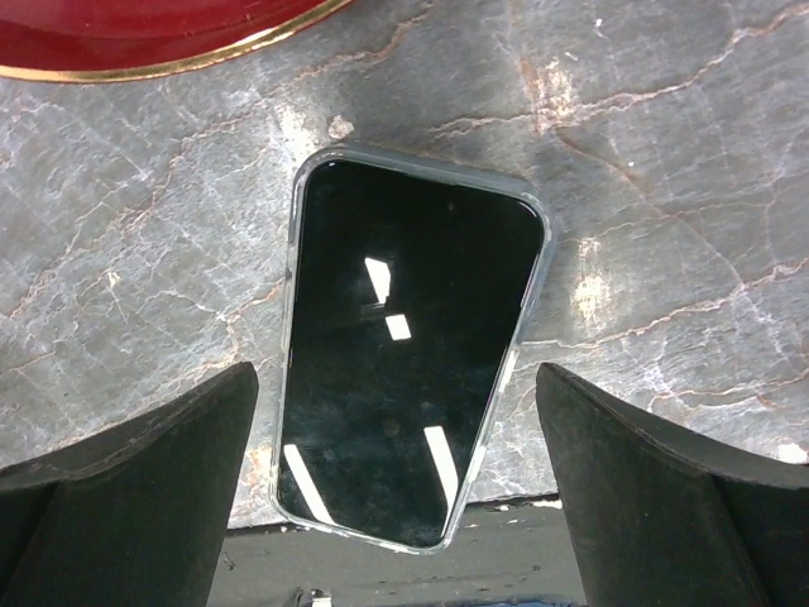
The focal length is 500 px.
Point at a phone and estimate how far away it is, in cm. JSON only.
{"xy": [420, 258], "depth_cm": 14.4}
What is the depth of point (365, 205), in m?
0.14
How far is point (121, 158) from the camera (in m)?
0.15
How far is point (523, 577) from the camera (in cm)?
21.2
